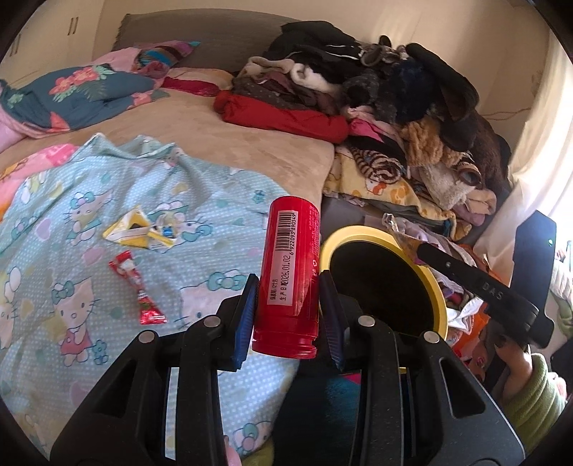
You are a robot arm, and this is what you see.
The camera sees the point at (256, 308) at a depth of 0.104 m.
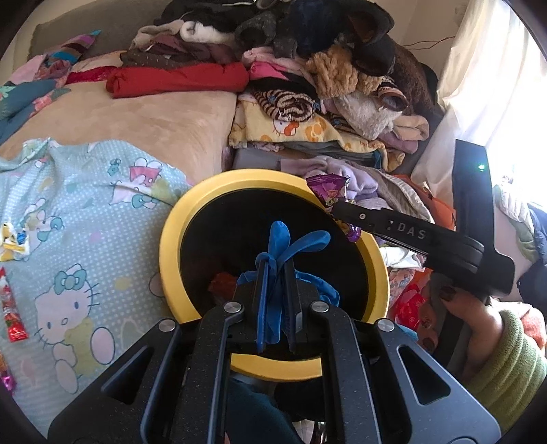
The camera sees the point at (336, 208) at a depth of 0.200 m.
